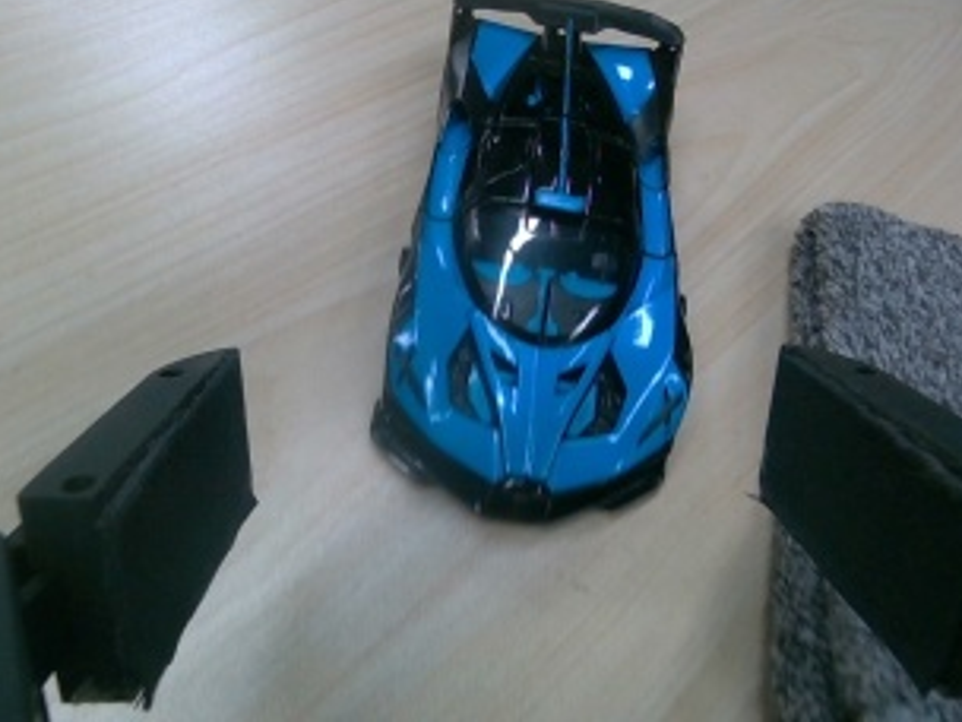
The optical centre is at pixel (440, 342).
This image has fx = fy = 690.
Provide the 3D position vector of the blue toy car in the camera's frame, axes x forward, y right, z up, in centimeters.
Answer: (14.6, 1.9, -1.4)
